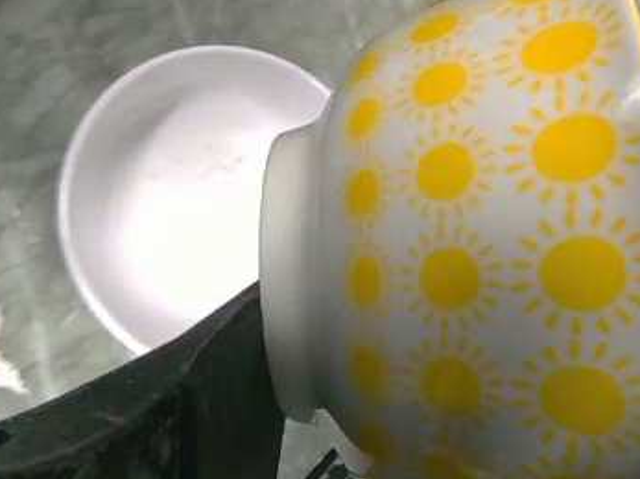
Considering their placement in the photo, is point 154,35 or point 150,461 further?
point 154,35

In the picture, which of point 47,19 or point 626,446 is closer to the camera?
point 626,446

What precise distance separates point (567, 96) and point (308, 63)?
0.262m

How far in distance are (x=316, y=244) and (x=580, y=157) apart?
41 mm

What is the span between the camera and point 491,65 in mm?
105

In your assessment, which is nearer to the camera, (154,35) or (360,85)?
(360,85)

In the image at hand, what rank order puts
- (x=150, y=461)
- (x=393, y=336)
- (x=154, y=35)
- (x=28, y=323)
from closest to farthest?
(x=150, y=461)
(x=393, y=336)
(x=28, y=323)
(x=154, y=35)

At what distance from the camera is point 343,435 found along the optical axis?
0.121 meters

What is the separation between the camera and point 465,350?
99mm

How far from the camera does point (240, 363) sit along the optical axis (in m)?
0.113

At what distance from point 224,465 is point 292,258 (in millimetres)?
32

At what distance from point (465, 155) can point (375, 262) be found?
0.061ft

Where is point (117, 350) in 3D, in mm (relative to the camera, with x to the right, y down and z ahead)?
(-70, 40, 310)

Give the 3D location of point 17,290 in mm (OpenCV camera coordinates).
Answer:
(-99, 16, 295)

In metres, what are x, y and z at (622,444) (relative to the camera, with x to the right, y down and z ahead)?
(0.036, 0.025, 0.091)

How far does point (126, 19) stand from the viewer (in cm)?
31.4

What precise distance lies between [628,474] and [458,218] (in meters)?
0.037

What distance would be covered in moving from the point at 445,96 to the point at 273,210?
3.3cm

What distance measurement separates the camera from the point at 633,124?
91 mm

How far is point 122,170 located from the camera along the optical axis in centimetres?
30.6

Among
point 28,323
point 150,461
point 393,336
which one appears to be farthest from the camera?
point 28,323

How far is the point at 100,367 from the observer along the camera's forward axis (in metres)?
0.307

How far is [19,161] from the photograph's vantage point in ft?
0.974
